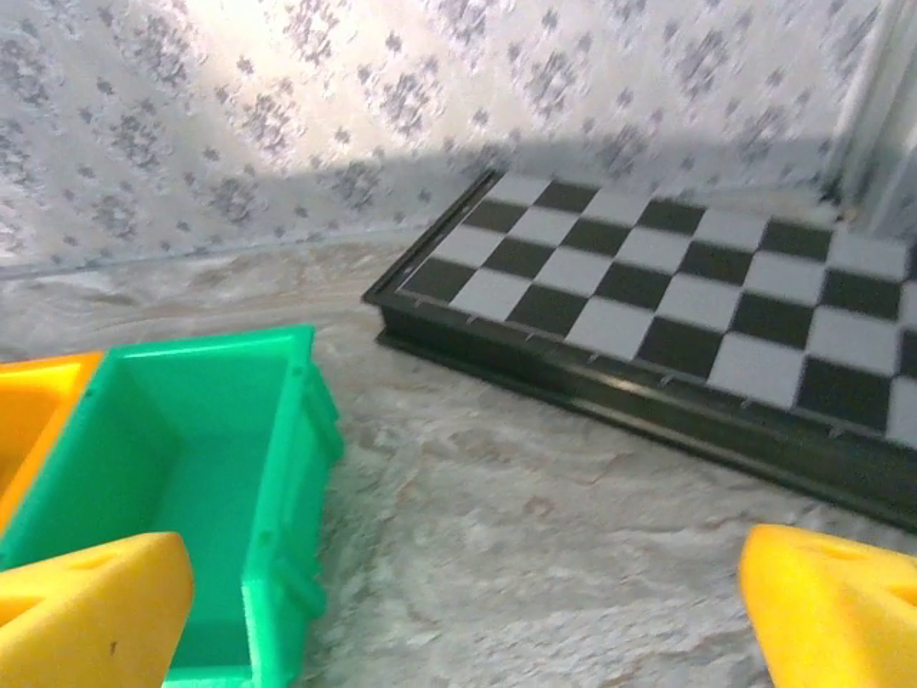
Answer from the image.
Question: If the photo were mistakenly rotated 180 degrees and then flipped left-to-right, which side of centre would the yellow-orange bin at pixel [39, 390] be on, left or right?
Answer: left

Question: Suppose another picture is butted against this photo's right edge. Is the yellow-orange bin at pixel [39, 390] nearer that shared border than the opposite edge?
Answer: no

